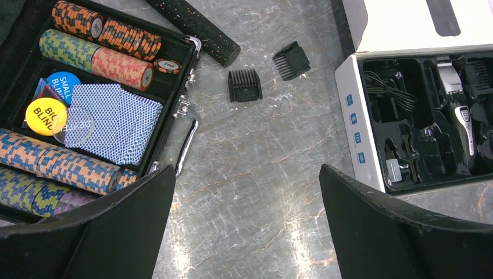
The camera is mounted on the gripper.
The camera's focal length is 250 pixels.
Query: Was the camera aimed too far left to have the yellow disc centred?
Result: No
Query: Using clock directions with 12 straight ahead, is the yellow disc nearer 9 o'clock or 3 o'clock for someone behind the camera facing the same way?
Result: 9 o'clock
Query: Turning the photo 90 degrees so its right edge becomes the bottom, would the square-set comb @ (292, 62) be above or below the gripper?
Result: Below
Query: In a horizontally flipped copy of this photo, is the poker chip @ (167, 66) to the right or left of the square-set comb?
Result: Right
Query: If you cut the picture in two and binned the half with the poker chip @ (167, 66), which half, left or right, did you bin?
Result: Left
